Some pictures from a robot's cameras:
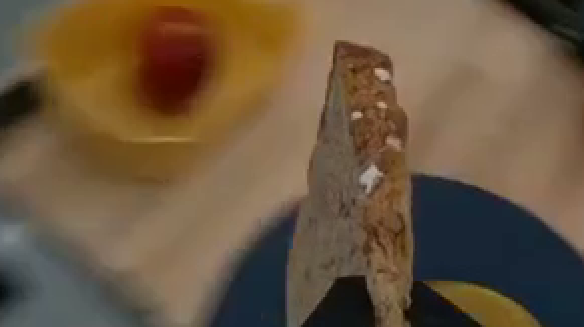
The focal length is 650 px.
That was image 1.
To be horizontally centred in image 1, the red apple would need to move right.
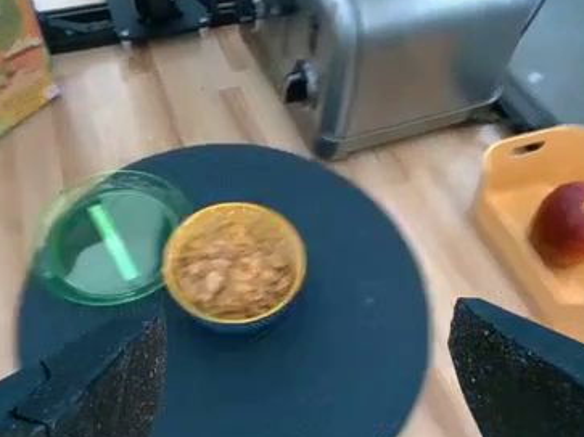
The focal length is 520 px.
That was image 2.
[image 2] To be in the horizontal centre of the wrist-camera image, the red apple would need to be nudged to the left.
